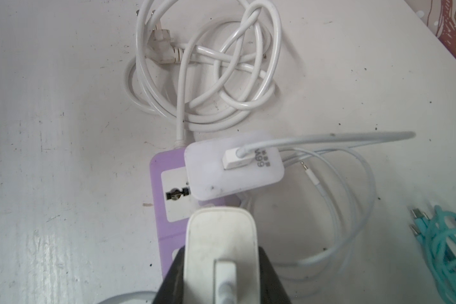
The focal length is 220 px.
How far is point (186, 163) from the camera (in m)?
0.109
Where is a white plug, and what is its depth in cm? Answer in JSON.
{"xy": [231, 161], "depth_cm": 10.6}
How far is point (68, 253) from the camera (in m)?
0.157
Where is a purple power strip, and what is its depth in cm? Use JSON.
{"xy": [165, 161], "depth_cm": 16.0}
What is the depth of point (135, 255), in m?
0.161
